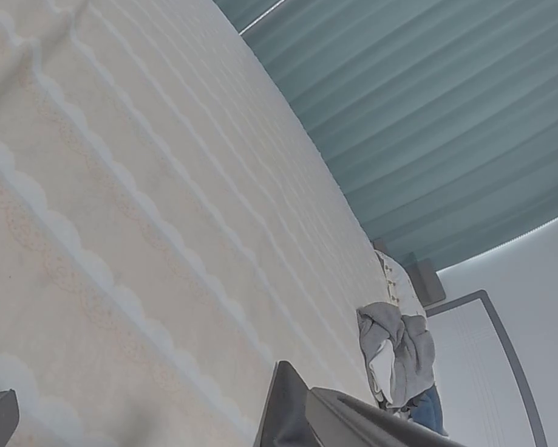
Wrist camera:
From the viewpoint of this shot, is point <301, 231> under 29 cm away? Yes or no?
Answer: no
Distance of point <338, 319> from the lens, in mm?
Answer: 549 mm
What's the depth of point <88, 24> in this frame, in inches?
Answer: 9.9 in
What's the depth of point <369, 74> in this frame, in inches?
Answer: 59.6 in
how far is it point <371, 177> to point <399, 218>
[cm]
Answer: 30.1 cm
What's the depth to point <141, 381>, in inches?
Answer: 5.9 in
